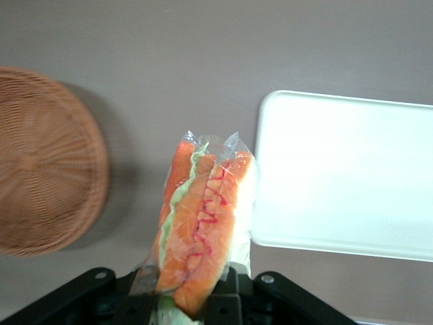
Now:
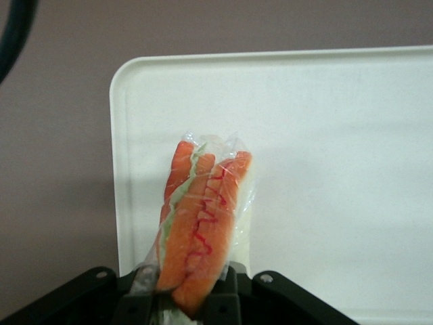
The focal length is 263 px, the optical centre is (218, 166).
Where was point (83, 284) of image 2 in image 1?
on the gripper
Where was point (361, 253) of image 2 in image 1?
[385, 214]
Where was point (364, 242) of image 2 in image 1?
[387, 207]
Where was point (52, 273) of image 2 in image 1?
hidden
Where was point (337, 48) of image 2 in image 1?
[391, 99]
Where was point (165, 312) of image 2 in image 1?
on the gripper
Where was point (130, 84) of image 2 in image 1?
[272, 103]
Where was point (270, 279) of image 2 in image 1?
on the gripper
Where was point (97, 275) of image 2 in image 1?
on the gripper
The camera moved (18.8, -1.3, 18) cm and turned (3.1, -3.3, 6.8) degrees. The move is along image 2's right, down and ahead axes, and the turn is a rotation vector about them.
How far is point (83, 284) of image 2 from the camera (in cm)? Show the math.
In image 1: it moves with the camera, so can't triangulate
Depth by eye: about 10.6 cm
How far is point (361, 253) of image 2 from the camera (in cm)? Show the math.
In image 1: (385, 214)
Lens distortion: small
With the camera's turn undone = (385, 214) rotated by (-3.1, 3.3, -6.8) degrees = (415, 209)
Parallax in x = 415 - 361 = 54 px
Pixels from centre = 415 - 218 = 197 px
Depth = (focal length * move right - pixels from centre * move ahead) / parallax = (263 * 18.8 - 197 * 18) / 54 = (4944.4 - 3546) / 54 = 1398.4 / 54 = 25.9 cm
